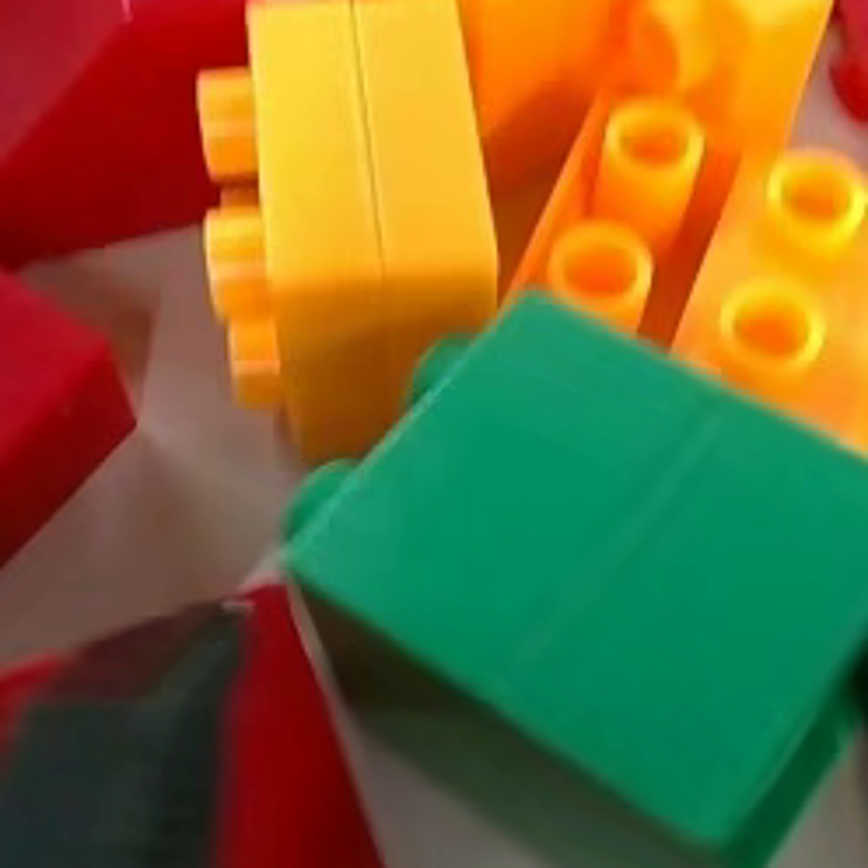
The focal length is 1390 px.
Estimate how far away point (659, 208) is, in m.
0.123
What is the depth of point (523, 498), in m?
0.095
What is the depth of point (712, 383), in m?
0.099
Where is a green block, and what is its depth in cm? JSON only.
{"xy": [624, 600], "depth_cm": 9.2}
